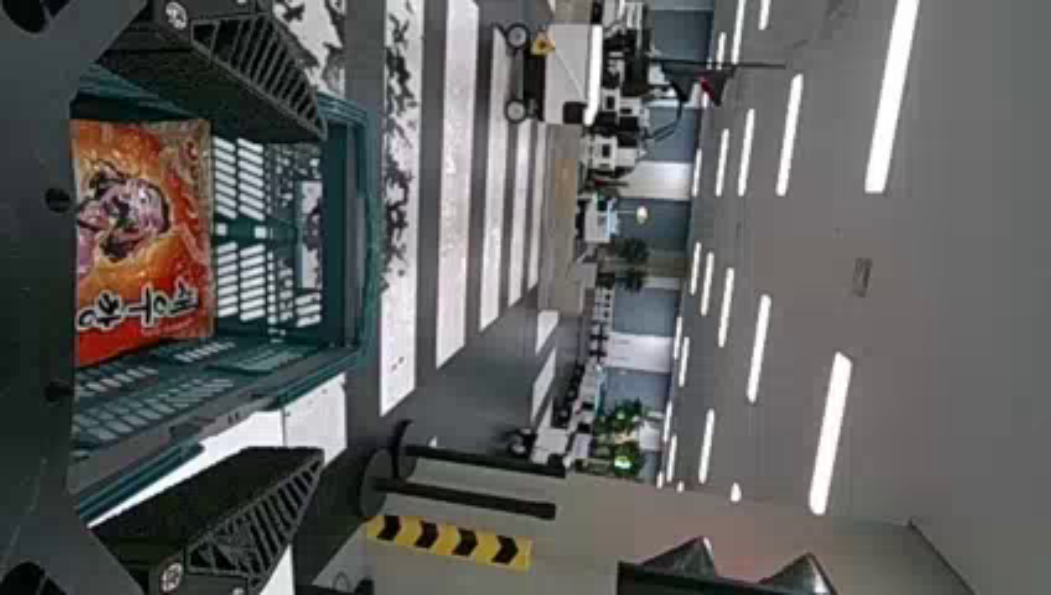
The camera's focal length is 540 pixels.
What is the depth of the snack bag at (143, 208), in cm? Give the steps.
True size ≈ 15.0 cm
Edge pixels: (142, 124), (145, 344)
Size in the image = √((145 - 142)² + (344 - 124)²) = 220 px
Depth = focal length · true size / size in the image = 540 · 15.0 / 220 = 36.8 cm
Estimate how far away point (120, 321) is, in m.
0.351
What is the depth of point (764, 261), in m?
6.385
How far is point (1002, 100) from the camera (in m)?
2.455
